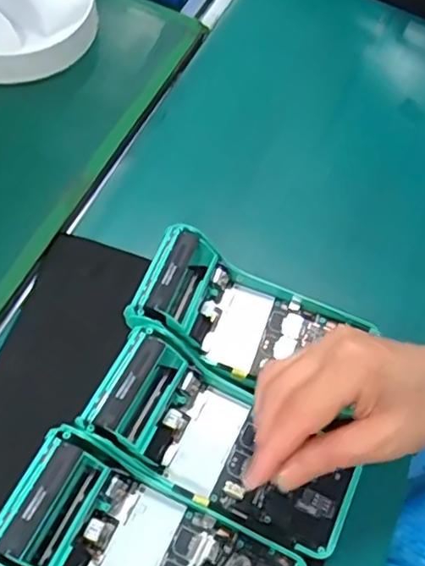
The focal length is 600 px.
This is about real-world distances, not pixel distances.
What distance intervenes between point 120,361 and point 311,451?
124 millimetres

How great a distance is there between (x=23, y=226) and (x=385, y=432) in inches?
12.09

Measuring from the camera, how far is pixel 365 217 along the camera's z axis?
0.70 m

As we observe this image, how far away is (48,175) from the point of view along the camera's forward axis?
0.49 meters

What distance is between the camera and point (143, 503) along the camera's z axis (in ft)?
1.23

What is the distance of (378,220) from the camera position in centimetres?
69.3

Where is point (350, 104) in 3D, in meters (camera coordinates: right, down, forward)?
(0.149, -0.193, 0.636)

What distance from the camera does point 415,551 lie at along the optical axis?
1.372 ft

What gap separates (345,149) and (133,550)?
48.2 cm

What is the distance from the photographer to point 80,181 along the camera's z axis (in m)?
0.49

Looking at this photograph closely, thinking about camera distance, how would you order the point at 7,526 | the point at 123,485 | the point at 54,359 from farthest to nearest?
1. the point at 54,359
2. the point at 123,485
3. the point at 7,526

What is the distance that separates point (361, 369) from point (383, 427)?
3.5 centimetres

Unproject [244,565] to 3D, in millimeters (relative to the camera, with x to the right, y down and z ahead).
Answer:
(19, 170, 358)

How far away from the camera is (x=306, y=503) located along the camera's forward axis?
375mm

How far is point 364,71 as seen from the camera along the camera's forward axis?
0.62m

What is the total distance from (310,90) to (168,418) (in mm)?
437

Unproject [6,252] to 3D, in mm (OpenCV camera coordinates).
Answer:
(-151, -22, 455)

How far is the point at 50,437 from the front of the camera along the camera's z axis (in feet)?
1.12

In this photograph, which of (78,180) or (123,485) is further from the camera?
(78,180)

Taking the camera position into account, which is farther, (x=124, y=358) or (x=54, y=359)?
(x=54, y=359)

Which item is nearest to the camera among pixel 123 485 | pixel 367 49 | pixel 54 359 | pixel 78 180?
pixel 123 485

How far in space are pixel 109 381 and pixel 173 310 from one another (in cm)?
9.1

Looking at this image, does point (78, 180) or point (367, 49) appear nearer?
point (78, 180)
